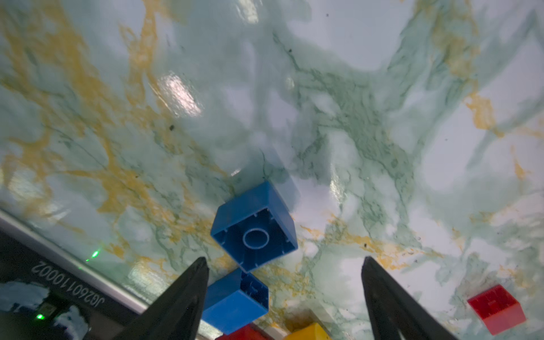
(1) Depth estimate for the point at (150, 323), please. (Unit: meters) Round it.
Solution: 0.06
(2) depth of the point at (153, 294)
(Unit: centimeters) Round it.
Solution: 14
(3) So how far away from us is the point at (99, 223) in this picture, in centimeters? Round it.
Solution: 11
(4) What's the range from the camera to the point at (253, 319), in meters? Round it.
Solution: 0.14
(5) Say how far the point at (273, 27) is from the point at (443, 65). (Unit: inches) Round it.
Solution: 3
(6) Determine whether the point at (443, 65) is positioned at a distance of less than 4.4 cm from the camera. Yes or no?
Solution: no
